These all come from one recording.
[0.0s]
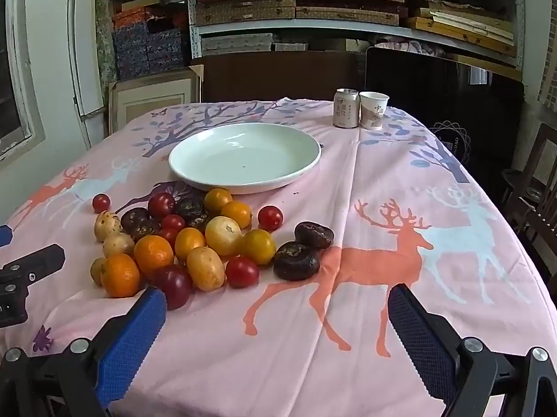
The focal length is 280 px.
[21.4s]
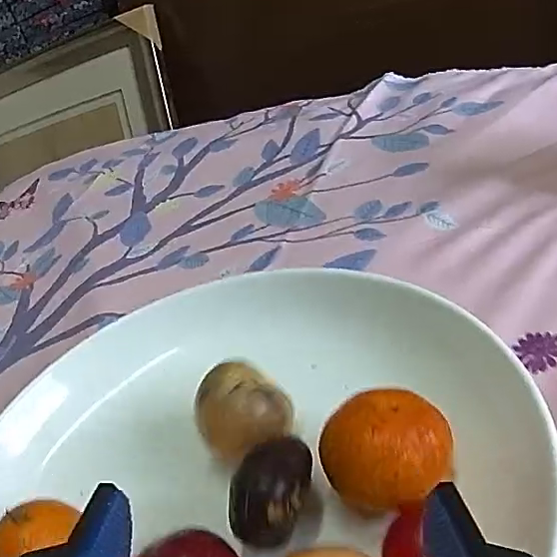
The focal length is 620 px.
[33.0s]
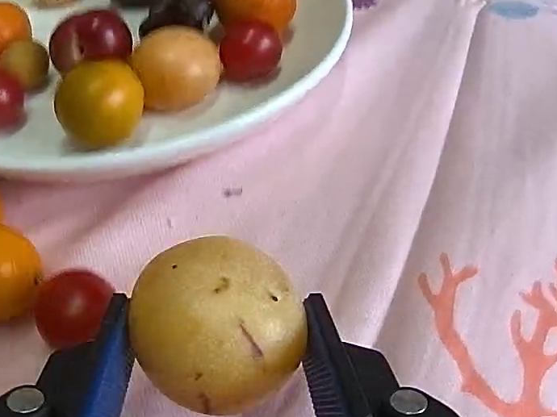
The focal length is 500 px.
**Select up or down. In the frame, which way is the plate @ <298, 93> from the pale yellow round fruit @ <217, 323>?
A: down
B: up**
B

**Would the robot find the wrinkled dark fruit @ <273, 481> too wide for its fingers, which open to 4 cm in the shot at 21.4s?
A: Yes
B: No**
B

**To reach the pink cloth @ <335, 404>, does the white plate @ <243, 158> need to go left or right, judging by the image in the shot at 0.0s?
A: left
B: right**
B

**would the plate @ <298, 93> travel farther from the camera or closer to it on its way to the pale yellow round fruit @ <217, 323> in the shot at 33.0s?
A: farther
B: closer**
B

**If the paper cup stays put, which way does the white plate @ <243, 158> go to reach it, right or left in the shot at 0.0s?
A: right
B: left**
A

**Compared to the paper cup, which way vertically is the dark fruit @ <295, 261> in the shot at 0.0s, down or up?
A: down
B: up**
A

